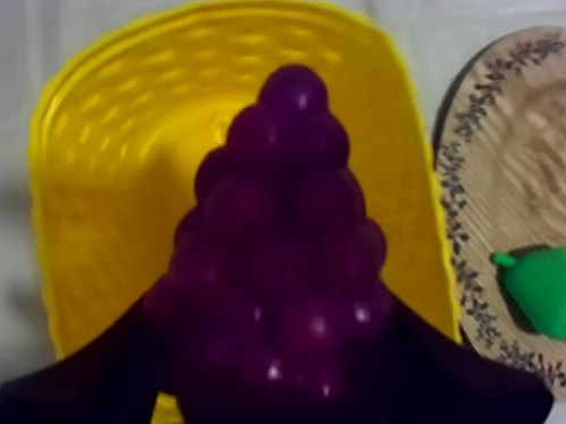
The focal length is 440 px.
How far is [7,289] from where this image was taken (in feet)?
0.945

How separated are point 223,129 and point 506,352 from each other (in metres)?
0.273

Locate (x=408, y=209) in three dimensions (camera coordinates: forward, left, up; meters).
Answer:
(0.219, -0.065, 0.001)

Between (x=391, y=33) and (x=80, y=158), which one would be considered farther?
(x=391, y=33)

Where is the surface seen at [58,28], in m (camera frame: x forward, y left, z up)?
(0.304, 0.184, 0.154)

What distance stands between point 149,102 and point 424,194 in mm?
180

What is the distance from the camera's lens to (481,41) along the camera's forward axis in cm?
32.1

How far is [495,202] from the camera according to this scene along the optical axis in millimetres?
307

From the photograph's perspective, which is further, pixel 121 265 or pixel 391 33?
pixel 391 33

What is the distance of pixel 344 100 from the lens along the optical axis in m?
0.255

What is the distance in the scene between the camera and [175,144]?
11.79 inches

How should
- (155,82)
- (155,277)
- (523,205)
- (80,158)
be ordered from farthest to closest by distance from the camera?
1. (523,205)
2. (155,277)
3. (155,82)
4. (80,158)

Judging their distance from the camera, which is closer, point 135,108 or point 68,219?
point 68,219

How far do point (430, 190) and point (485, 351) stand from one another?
0.561 feet

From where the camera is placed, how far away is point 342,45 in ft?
0.735

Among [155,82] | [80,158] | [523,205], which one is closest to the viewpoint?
[80,158]

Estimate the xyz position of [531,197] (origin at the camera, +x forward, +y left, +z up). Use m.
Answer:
(0.312, -0.201, 0.012)

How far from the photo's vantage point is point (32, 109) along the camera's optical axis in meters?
0.298

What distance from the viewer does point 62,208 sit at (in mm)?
206

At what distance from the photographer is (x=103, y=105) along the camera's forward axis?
0.235m

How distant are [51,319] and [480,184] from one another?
294 mm

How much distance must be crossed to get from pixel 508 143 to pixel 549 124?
5.3 centimetres

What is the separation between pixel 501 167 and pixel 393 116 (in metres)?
0.148
